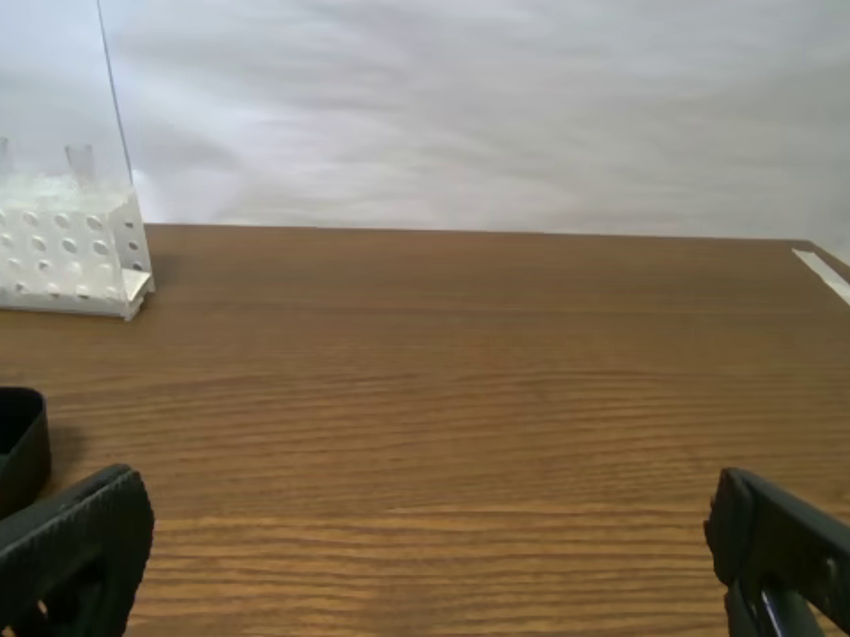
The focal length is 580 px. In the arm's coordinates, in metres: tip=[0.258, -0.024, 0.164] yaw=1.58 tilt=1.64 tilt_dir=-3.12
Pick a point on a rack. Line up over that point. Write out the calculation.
Rack: at (7, 250)
Going straight down, the gripper lands: below the image
Gap right in the image ≈ -0.319 m
Gap up in the image ≈ 0.292 m
Image right, in the arm's axes = (cos(yaw), sin(yaw)) = (cos(1.58), sin(1.58)) = (-0.009, 1.000)
Image up, in the arm's axes = (-sin(yaw), cos(yaw)) = (-1.000, -0.009)
Move = gap right * image right + gap up * image up = -0.319 * (-0.009, 1.000) + 0.292 * (-1.000, -0.009) = (-0.289, -0.322) m
New position = tip + move = (0.258, -0.024) + (-0.289, -0.322) = (-0.031, -0.346) m
Distance to move = sqrt((-0.289)^2 + (-0.322)^2) = 0.433 m
Lined up before the move (within 0.02 m)? 0.433 >= 0.02, so no
